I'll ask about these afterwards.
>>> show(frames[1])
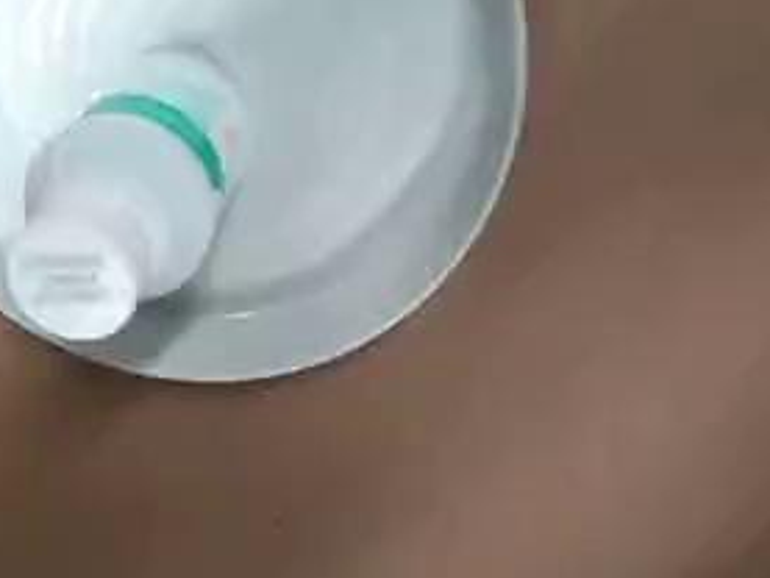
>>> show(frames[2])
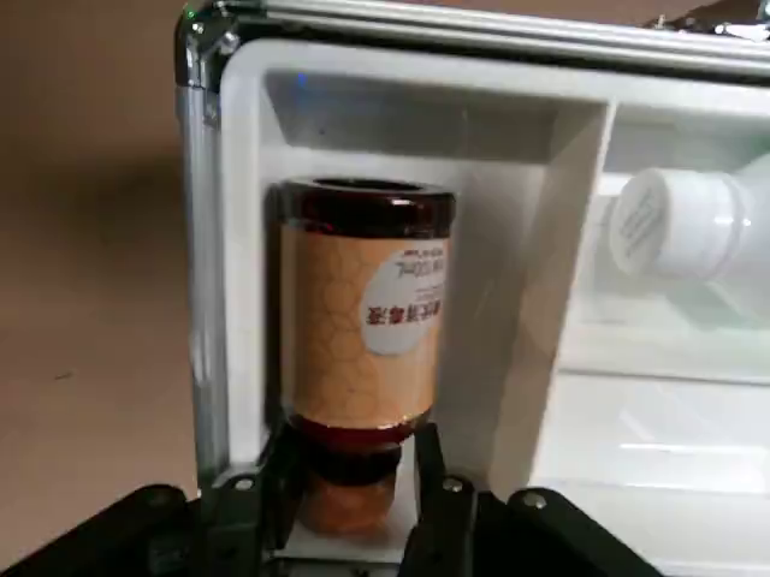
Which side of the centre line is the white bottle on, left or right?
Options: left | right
right
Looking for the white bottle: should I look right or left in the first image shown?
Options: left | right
left
